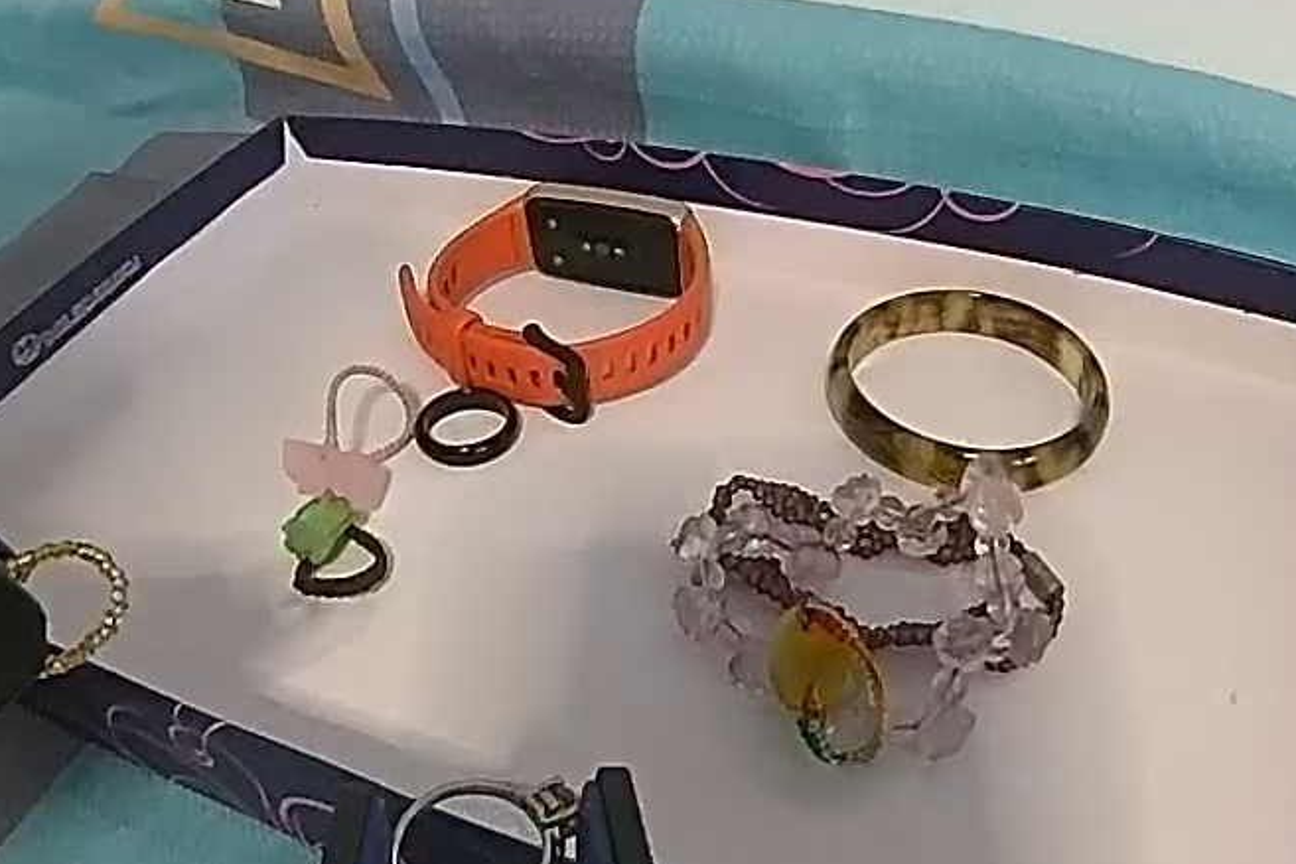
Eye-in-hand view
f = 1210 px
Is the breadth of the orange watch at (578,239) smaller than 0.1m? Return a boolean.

true

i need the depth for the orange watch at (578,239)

0.286m

